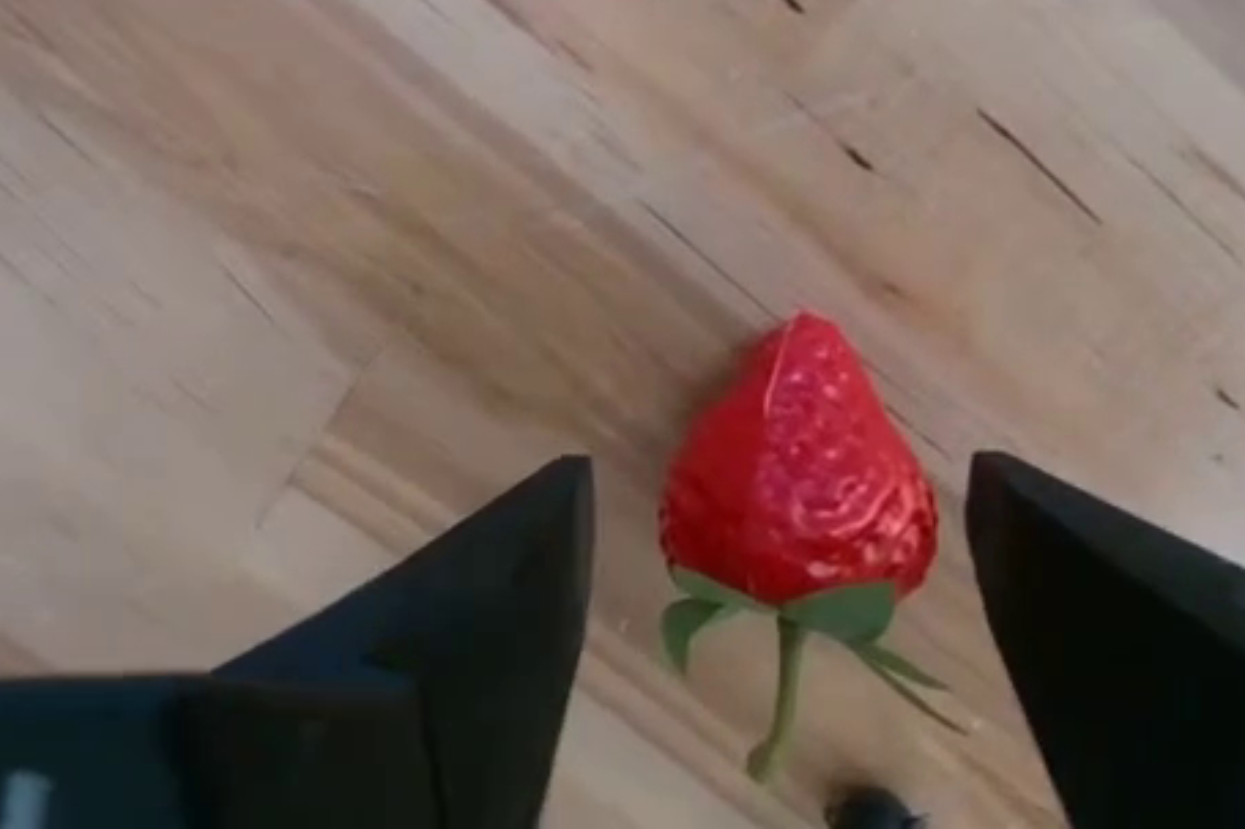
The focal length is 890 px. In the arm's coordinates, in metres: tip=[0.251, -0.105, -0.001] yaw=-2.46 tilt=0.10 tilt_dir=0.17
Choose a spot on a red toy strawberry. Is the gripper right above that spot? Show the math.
Red toy strawberry: pixel (797, 504)
Where the gripper would land: (794, 488)
Error right in the picture ≈ 0.000 m
Error up in the picture ≈ 0.006 m
Picture right, in the arm's axes = (cos(yaw), sin(yaw)) = (cos(-2.46), sin(-2.46)) = (-0.777, -0.630)
Picture up, in the arm's axes = (-sin(yaw), cos(yaw)) = (0.630, -0.777)
Move = error right · picture right + error up · picture up = 0.000 · (-0.777, -0.630) + 0.006 · (0.630, -0.777) = (0.004, -0.005) m
Target = tip + move = (0.251, -0.105) + (0.004, -0.005) = (0.255, -0.110) m
Length of the move = √(0.004² + (-0.005)²) = 0.006 m
Lined up (within 0.02 m)? 0.006 < 0.02, so yes
